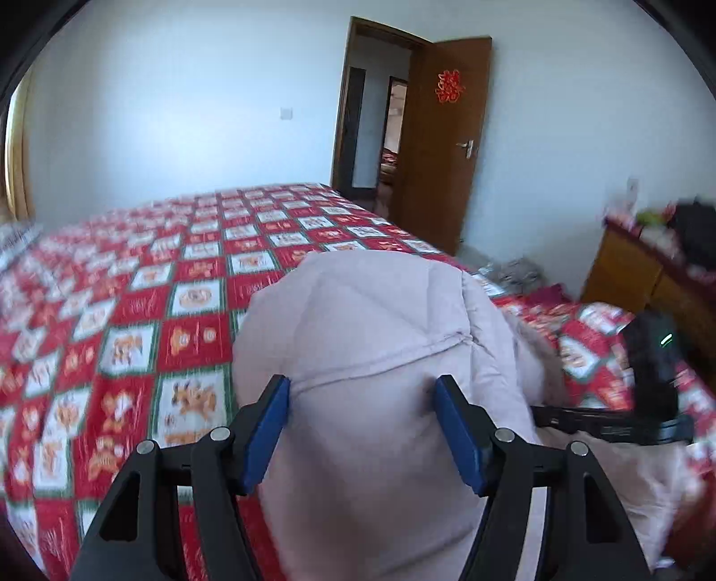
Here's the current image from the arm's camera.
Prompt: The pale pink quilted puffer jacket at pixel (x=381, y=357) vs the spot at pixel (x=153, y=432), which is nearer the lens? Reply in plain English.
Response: In the depth comparison of the pale pink quilted puffer jacket at pixel (x=381, y=357) and the spot at pixel (x=153, y=432), the closer one is the pale pink quilted puffer jacket at pixel (x=381, y=357).

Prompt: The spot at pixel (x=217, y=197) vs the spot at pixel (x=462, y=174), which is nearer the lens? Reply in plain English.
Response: In the depth comparison of the spot at pixel (x=217, y=197) and the spot at pixel (x=462, y=174), the closer one is the spot at pixel (x=217, y=197).

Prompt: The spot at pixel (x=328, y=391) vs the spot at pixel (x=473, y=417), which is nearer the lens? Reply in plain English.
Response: In the depth comparison of the spot at pixel (x=328, y=391) and the spot at pixel (x=473, y=417), the closer one is the spot at pixel (x=473, y=417).

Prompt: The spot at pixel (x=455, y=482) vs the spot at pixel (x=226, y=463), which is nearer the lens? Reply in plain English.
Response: In the depth comparison of the spot at pixel (x=455, y=482) and the spot at pixel (x=226, y=463), the closer one is the spot at pixel (x=226, y=463).

